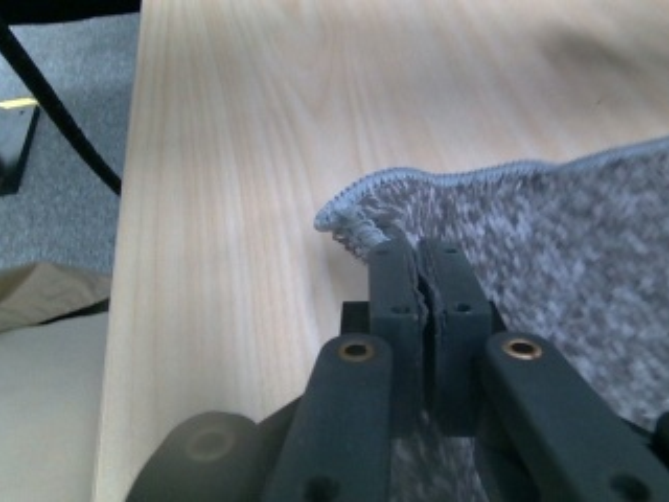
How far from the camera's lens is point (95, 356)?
0.208 m

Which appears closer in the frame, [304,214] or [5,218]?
[304,214]

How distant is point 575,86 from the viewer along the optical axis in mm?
169

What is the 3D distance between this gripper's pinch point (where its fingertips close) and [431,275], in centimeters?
2.0

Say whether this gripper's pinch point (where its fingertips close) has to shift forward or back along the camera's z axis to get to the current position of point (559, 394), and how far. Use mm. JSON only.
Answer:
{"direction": "back", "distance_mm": 52}

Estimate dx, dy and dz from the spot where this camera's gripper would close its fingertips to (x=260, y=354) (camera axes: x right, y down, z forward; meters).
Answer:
(-0.038, 0.019, 0.012)

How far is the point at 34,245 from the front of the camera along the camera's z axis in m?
1.066

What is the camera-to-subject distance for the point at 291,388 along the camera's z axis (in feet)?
0.386

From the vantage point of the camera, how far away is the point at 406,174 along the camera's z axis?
0.470ft

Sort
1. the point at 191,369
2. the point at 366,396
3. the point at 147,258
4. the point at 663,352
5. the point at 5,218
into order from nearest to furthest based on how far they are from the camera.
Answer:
the point at 366,396 < the point at 663,352 < the point at 191,369 < the point at 147,258 < the point at 5,218

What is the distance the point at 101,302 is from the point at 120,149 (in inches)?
43.01

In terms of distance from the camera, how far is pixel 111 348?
0.130m

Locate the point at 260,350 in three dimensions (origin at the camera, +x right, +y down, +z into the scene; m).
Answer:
(-0.020, 0.027, 0.124)

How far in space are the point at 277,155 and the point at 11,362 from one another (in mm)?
146

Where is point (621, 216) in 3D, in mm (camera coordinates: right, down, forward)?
(90, -11, 134)

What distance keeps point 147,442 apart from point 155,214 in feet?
0.238

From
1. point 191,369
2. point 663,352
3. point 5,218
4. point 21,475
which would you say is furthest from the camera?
point 5,218

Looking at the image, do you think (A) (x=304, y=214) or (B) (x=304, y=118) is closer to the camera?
(A) (x=304, y=214)

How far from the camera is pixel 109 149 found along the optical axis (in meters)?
1.227

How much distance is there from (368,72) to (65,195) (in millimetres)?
1162

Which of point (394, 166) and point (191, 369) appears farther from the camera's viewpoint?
point (394, 166)

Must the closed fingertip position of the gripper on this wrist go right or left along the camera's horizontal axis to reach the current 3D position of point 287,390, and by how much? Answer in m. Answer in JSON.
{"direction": "left", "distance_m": 0.030}

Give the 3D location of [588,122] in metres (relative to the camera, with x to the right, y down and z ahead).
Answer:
(0.093, -0.047, 0.158)

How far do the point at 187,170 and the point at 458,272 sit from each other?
112mm

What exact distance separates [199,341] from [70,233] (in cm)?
110.0

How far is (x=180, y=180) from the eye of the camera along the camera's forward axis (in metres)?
0.162

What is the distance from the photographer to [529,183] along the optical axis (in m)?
0.151
